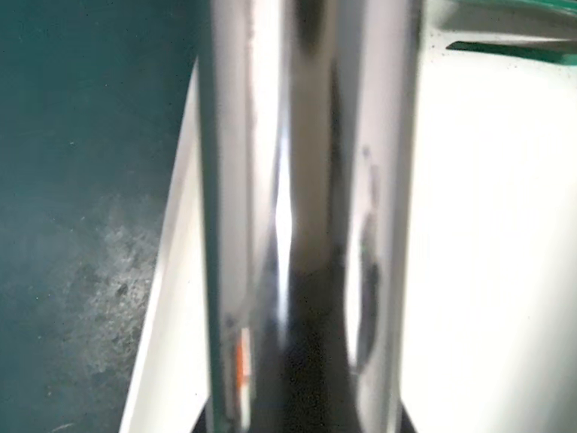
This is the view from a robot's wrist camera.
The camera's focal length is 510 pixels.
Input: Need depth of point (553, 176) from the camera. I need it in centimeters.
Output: 20.6 centimetres.
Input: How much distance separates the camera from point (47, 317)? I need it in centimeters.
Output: 20.9 centimetres.
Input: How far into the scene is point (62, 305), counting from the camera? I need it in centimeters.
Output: 20.8 centimetres.
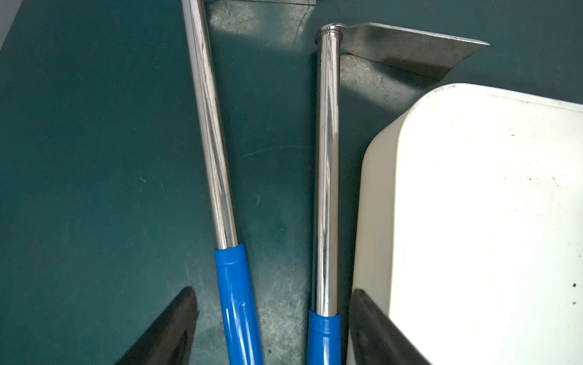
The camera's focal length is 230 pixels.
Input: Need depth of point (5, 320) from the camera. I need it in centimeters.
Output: 17.9 centimetres.
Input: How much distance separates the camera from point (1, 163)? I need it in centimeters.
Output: 18.8 centimetres.
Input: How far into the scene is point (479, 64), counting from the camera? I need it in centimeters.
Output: 26.0 centimetres.
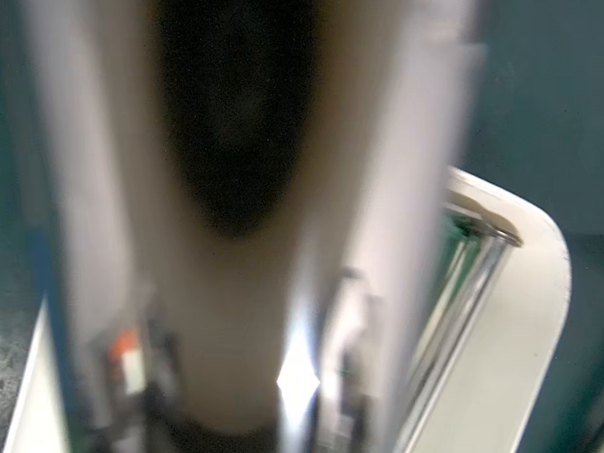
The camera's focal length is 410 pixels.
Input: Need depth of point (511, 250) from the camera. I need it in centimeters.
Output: 24.5 centimetres.
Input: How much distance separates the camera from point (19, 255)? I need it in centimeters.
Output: 17.2 centimetres.
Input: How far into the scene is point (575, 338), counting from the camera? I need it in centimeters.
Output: 38.3 centimetres.
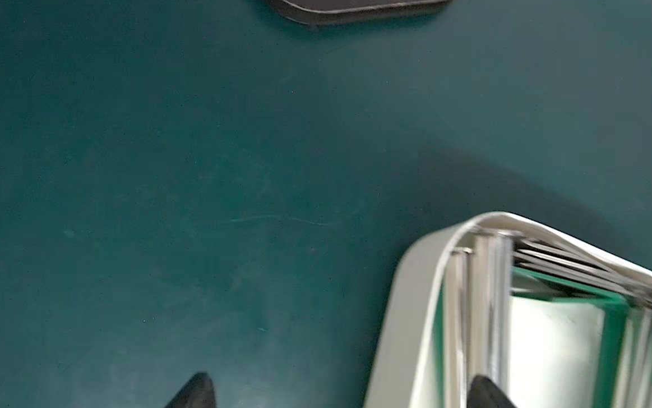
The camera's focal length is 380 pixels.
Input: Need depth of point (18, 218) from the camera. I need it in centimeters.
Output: 24.0 centimetres.
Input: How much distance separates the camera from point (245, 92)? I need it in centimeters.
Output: 28.4 centimetres.
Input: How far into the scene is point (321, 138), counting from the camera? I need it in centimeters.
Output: 29.3 centimetres.
